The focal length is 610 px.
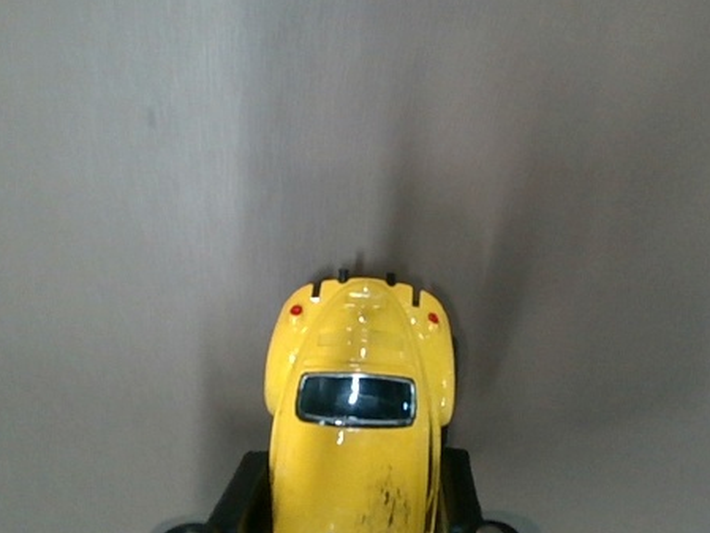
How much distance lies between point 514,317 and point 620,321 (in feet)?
0.099

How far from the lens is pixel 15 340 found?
17.3 centimetres

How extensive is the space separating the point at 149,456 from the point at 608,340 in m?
0.135

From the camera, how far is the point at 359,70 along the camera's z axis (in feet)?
0.502

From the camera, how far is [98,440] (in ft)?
0.590

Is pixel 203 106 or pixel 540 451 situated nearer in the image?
pixel 203 106

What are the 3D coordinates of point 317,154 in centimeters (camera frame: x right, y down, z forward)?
(-1.0, -2.9, 15.8)

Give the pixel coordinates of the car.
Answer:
[356, 453]

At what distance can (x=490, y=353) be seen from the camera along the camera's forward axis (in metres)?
0.170

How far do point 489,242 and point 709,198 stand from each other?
0.198 feet

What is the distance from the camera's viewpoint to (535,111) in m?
0.154

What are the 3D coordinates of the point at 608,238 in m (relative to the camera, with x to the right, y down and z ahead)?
(0.068, -0.008, 0.161)

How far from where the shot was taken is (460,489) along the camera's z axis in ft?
0.452

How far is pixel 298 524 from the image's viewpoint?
0.451 ft

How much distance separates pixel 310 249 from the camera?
0.540 feet

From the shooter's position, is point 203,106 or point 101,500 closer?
point 203,106

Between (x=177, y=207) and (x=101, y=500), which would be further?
(x=101, y=500)

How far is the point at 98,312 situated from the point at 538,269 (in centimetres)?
12.0
